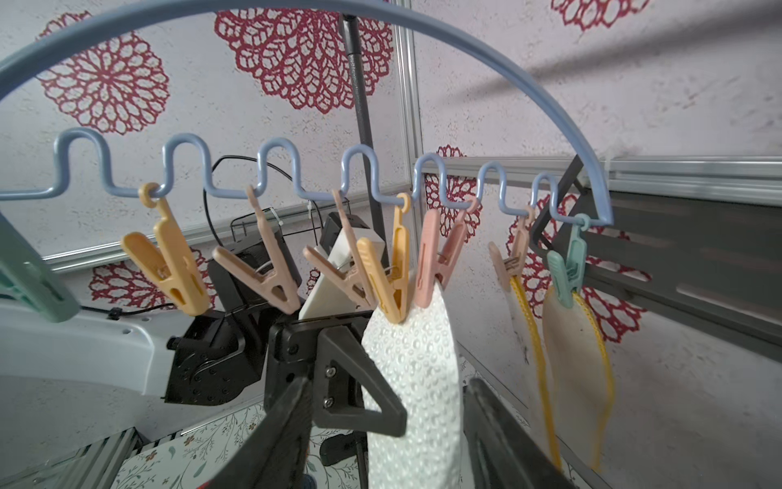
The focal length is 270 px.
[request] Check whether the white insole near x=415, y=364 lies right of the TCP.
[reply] yep
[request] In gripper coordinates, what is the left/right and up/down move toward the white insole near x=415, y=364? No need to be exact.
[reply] right by 1 centimetre, down by 4 centimetres
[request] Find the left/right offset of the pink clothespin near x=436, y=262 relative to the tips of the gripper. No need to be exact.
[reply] right by 3 centimetres
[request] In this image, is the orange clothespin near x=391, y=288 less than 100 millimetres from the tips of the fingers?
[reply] yep
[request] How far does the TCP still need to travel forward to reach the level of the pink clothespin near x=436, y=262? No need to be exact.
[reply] approx. 8 centimetres
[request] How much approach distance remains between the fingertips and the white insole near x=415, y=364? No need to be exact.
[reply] approx. 5 centimetres
